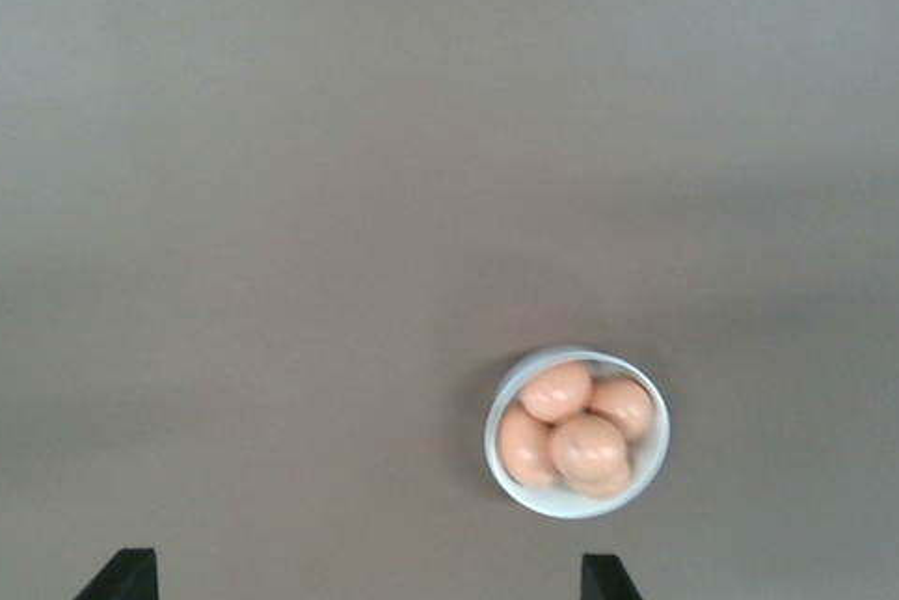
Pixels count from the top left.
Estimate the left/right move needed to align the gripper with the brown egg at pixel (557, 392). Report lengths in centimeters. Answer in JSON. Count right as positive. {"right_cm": 9.9}
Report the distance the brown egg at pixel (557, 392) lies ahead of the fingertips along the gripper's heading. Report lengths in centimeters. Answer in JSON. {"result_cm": 29.3}
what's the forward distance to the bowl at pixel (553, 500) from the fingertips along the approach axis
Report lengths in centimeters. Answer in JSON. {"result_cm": 30.8}
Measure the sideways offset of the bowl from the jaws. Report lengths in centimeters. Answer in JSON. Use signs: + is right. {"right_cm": 10.1}
